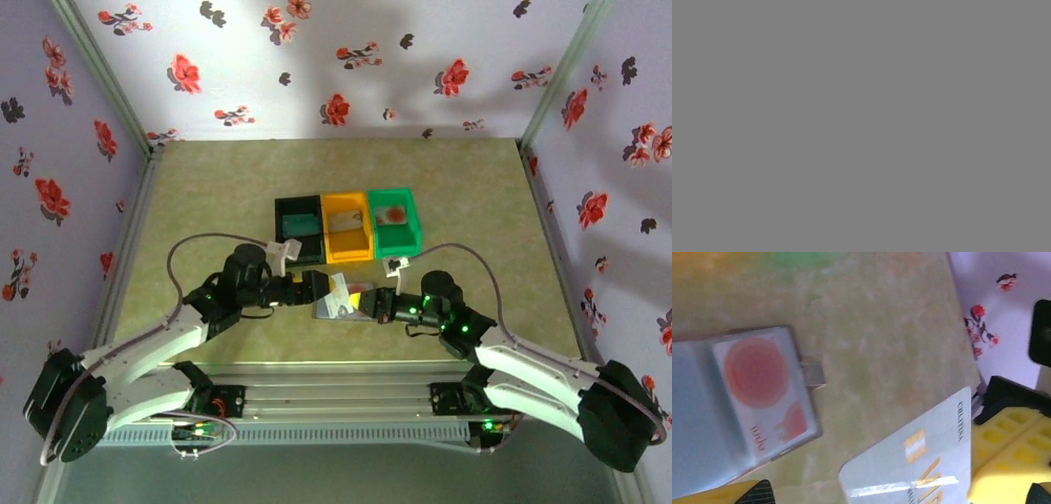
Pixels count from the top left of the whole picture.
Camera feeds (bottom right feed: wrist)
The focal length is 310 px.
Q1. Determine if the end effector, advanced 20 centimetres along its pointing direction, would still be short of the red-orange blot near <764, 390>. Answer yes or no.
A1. No.

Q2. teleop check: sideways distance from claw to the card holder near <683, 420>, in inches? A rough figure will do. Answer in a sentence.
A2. Centering the tool tip on the card holder near <683, 420> calls for a sideways translation of 5 inches left.

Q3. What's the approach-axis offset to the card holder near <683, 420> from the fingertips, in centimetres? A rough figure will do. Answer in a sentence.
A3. Along the gripper's pointing direction, the card holder near <683, 420> lies ahead of the fingertips by 8 centimetres.

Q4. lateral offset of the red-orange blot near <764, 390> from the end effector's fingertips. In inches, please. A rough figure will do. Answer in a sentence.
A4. The left-right offset of the red-orange blot near <764, 390> with respect to the end effector is 4 inches left.

